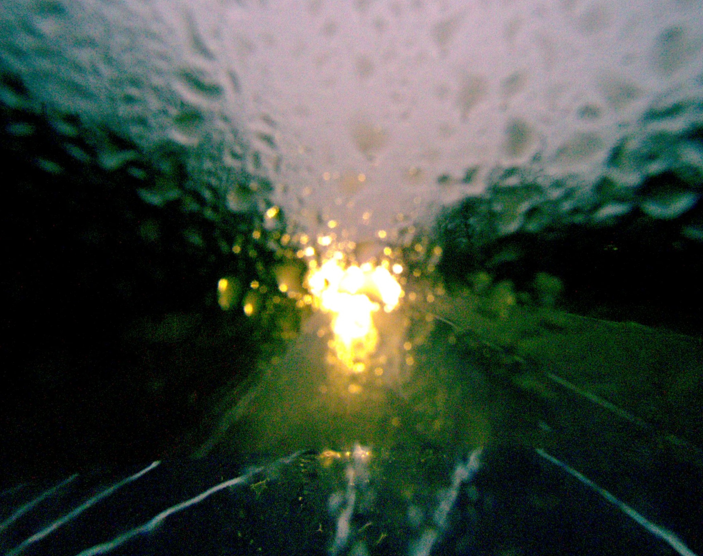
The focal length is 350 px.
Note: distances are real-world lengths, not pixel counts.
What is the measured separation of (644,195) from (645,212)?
28.0 inches

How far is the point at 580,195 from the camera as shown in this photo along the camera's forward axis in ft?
99.7

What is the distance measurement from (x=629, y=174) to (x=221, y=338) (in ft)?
100

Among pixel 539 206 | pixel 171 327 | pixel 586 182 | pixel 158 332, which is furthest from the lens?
pixel 539 206

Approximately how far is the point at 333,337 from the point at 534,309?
322 inches

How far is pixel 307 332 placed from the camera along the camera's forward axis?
9.82 metres

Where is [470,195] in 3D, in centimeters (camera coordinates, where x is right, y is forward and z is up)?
(1806, 5186, 1260)

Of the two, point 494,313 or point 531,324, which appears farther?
point 494,313

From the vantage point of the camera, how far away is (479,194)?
46.8 metres

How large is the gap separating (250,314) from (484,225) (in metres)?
38.6

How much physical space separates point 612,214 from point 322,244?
19.5 meters

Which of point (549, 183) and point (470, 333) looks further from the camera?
point (549, 183)

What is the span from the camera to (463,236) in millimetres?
48190

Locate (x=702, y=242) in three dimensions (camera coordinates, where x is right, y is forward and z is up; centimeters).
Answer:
(1224, 1162, 122)

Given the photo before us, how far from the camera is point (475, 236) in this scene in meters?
48.8

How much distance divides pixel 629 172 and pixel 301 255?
45612 mm

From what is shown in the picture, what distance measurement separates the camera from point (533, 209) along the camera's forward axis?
35.1 m

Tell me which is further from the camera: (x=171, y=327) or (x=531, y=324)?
(x=171, y=327)

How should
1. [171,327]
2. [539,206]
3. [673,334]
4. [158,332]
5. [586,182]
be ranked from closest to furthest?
[673,334]
[158,332]
[171,327]
[586,182]
[539,206]

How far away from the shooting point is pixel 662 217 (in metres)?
14.6

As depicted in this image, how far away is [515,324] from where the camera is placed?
9.73 meters

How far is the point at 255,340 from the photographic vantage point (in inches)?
357

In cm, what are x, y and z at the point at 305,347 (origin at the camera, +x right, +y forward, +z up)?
(-103, 773, -155)
